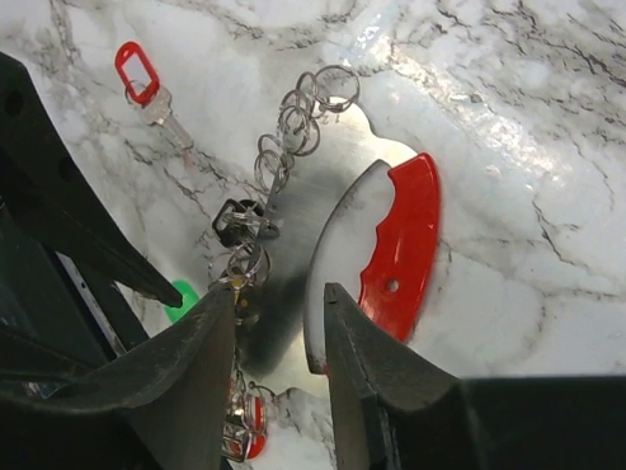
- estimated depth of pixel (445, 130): 220 mm
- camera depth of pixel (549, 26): 203 mm
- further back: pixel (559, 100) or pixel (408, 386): pixel (559, 100)
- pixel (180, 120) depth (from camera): 293 mm
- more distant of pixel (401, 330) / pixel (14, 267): pixel (14, 267)
